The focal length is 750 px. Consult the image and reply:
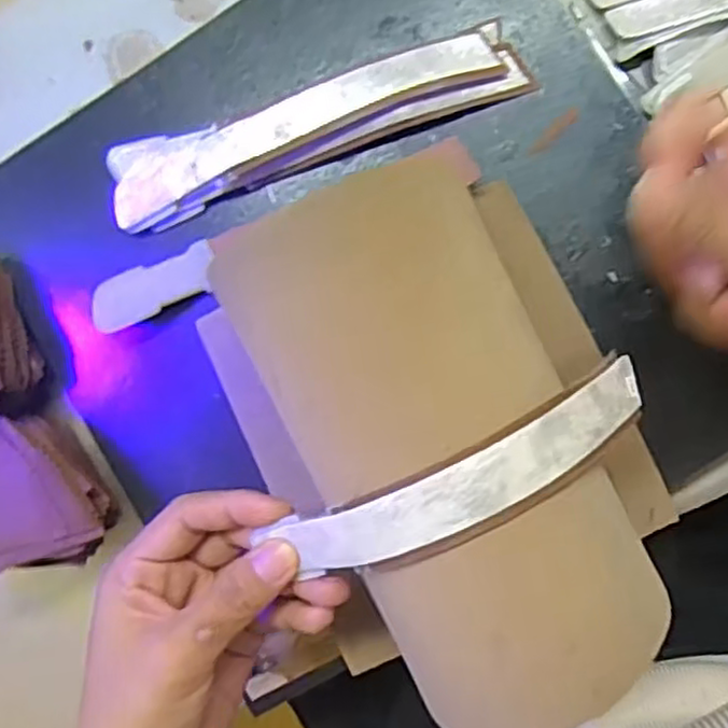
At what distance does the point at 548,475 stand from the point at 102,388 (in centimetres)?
24.5

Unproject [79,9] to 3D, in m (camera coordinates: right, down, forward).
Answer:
(-0.150, -0.188, 0.399)

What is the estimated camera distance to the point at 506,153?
346 millimetres

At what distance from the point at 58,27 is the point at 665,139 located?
1.040 feet

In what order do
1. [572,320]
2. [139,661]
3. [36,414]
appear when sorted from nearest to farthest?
[139,661]
[572,320]
[36,414]

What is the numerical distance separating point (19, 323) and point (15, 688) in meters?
0.213

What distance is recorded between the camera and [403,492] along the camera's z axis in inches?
9.13

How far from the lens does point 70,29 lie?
1.308 ft

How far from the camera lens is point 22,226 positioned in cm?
38.4

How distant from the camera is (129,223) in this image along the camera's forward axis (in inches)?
14.33

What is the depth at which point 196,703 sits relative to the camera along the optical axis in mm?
271

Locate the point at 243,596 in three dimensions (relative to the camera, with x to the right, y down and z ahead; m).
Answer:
(-0.043, 0.084, 0.275)

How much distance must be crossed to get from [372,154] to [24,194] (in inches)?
6.97

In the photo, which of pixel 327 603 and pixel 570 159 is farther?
pixel 570 159

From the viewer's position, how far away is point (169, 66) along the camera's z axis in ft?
1.215

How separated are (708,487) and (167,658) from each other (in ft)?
0.857

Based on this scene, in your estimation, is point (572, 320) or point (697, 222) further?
point (572, 320)

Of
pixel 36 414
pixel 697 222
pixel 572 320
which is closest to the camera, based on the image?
pixel 697 222

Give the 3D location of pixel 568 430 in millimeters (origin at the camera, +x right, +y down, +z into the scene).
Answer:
(65, 21, 238)

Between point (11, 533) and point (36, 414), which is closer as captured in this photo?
point (11, 533)

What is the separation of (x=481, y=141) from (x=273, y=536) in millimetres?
201

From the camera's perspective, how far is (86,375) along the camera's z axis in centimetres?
38.5

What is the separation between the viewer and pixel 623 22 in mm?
353
